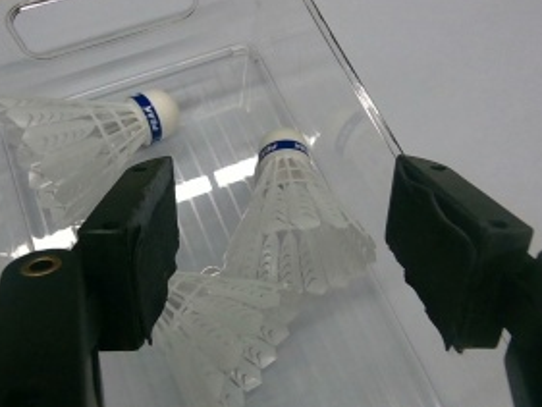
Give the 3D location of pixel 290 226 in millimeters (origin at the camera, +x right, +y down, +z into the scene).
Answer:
(7, 9, 158)

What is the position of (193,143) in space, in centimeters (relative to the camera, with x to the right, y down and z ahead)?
(-4.3, -3.3, 23.1)

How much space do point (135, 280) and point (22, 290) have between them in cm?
1.9

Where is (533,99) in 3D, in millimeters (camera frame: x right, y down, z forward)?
(164, -65, 268)

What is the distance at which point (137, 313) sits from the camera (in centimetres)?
7.8

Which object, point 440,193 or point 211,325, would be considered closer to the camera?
point 440,193

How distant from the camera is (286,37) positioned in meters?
0.264

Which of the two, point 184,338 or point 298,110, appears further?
point 298,110

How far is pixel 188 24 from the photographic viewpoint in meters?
0.259

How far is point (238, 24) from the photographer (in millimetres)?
263

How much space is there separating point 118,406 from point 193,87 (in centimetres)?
17.1

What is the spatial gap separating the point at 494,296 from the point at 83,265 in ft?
0.251

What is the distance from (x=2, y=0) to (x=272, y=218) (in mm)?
146

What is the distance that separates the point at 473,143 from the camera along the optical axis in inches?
9.90

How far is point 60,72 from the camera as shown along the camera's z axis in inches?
9.36

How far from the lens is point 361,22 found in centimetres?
27.5

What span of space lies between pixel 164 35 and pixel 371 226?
168 mm

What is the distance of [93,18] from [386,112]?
0.188m

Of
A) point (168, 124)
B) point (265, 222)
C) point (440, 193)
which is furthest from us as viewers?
point (168, 124)

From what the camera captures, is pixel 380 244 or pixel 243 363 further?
pixel 380 244

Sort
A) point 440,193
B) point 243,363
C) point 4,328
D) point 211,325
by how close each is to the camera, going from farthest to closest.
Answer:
point 243,363 > point 211,325 > point 440,193 > point 4,328

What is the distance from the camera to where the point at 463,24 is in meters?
0.284

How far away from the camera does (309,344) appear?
0.663ft
